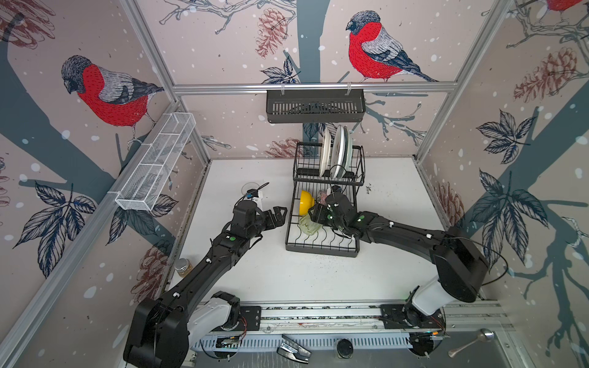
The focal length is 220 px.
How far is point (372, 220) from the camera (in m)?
0.617
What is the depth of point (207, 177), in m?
1.160
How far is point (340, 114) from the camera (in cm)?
107.3
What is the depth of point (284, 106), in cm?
95.9
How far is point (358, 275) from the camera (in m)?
0.845
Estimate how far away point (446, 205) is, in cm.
104.3
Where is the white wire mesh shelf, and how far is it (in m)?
(159, 157), 0.811 m
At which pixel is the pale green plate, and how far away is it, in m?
(348, 142), 0.754 m
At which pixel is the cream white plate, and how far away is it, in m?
(325, 151), 0.758 m
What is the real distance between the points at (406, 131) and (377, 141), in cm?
14.8
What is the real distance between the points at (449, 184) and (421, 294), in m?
0.612
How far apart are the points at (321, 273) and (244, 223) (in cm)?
40.3
